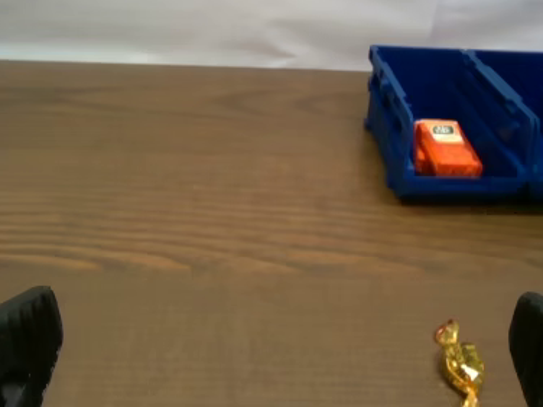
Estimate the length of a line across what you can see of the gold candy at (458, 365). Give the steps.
Physical size ~ 2.1 cm
Edge pixels: (446, 372), (478, 355)
Size in pixels = sqrt((478 - 446)**2 + (372 - 355)**2) = 36 px
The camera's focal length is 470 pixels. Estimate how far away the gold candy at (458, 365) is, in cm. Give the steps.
Depth = focal length * physical size / size in pixels = 470 * 2.1 / 36 = 27.4 cm
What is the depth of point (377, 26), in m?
0.572
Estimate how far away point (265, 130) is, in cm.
48.0
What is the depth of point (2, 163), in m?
0.411
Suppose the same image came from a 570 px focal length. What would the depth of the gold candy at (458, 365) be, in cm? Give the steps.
Depth = focal length * physical size / size in pixels = 570 * 2.1 / 36 = 33.2 cm
